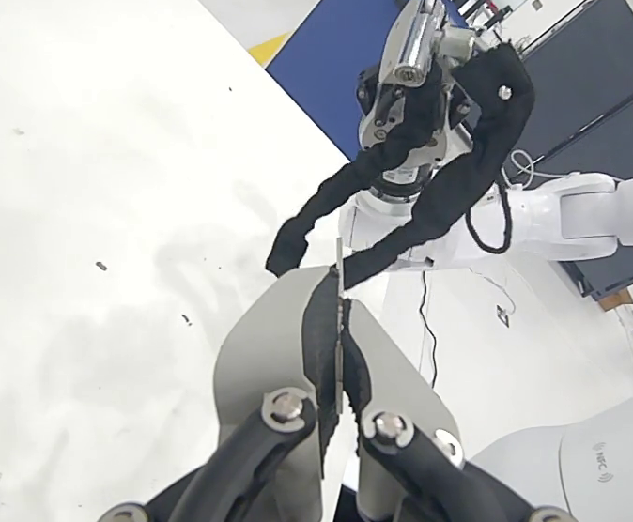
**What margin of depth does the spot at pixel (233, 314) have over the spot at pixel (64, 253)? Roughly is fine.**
8 centimeters

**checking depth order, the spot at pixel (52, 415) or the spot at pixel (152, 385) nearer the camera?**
the spot at pixel (52, 415)

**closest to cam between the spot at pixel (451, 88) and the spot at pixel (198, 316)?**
the spot at pixel (451, 88)

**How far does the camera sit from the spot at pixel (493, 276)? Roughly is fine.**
295 centimeters

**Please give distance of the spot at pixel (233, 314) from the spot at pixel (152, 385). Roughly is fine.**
12 centimeters

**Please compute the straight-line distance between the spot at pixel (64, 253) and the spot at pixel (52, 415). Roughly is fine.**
13 centimeters

